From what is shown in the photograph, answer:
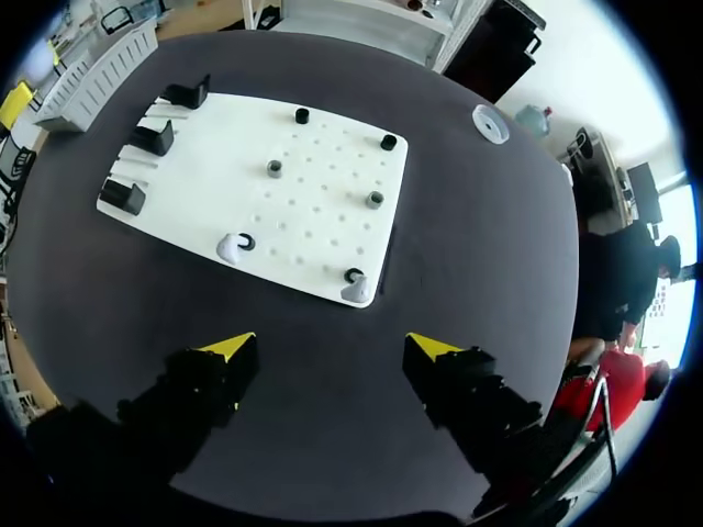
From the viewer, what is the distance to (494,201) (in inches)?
8.40

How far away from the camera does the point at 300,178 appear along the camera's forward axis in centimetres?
17.7

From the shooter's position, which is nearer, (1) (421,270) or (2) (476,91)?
(1) (421,270)

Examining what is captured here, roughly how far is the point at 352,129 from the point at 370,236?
0.10m

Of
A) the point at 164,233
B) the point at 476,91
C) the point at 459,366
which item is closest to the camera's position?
the point at 459,366

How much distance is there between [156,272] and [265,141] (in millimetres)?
147

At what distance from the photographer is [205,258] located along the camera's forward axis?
16.0cm

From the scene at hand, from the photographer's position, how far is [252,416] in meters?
0.15

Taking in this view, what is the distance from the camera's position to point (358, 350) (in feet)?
0.55

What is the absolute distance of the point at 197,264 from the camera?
15.8 centimetres

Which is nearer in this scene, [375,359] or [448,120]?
[375,359]

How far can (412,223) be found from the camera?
0.19 meters

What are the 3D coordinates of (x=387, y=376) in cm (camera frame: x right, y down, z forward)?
(4.0, 9.7, 16.8)

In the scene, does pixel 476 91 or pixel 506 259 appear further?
pixel 476 91

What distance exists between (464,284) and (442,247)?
41mm

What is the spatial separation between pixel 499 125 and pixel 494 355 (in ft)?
1.00

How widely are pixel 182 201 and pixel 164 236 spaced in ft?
0.11

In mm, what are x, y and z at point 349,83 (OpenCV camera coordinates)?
(13, -194, 209)

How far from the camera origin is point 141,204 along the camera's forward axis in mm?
143

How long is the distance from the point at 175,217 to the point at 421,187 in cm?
21.7

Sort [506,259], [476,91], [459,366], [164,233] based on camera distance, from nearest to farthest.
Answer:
[459,366] < [164,233] < [506,259] < [476,91]

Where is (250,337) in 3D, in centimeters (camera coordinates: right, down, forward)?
(-4.2, 3.9, 10.3)

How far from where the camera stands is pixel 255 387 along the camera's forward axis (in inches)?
5.96
